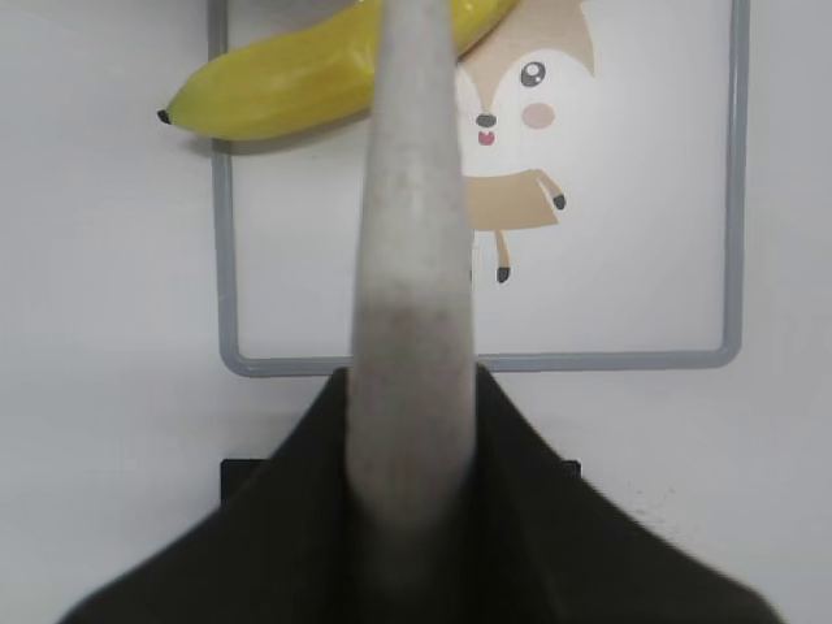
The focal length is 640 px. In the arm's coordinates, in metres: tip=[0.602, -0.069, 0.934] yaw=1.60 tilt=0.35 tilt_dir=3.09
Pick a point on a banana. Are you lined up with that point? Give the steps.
Banana: at (300, 78)
Where the gripper would land: (412, 422)
Error right in the image ≈ -0.034 m
Error up in the image ≈ 0.092 m
Image right, in the arm's axes = (cos(yaw), sin(yaw)) = (cos(1.60), sin(1.60)) = (-0.029, 1.000)
Image up, in the arm's axes = (-sin(yaw), cos(yaw)) = (-1.000, -0.029)
Move = error right · image right + error up · image up = -0.034 · (-0.029, 1.000) + 0.092 · (-1.000, -0.029) = (-0.091, -0.037) m
New position = tip + move = (0.602, -0.069) + (-0.091, -0.037) = (0.511, -0.106) m
Distance to move = √((-0.091)² + (-0.037)²) = 0.098 m
Lined up (within 0.02 m)? 0.098 ≥ 0.02, so no
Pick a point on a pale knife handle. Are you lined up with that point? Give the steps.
Pale knife handle: at (410, 260)
Where the gripper would land: (412, 422)
Error right in the image ≈ -0.001 m
Error up in the image ≈ 0.031 m
Image right, in the arm's axes = (cos(yaw), sin(yaw)) = (cos(1.60), sin(1.60)) = (-0.029, 1.000)
Image up, in the arm's axes = (-sin(yaw), cos(yaw)) = (-1.000, -0.029)
Move = error right · image right + error up · image up = -0.001 · (-0.029, 1.000) + 0.031 · (-1.000, -0.029) = (-0.031, -0.002) m
New position = tip + move = (0.602, -0.069) + (-0.031, -0.002) = (0.571, -0.071) m
Distance to move = √((-0.031)² + (-0.002)²) = 0.031 m
Lined up (within 0.02 m)? 0.031 ≥ 0.02, so no
